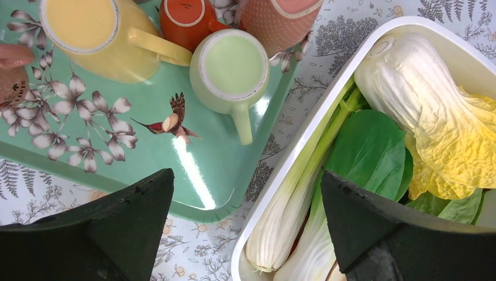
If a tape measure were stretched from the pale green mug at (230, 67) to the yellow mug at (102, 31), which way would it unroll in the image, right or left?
Left
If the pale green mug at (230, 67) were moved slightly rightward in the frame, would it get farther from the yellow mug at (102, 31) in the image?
Yes
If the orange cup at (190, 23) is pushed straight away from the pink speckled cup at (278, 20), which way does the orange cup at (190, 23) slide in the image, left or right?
Left
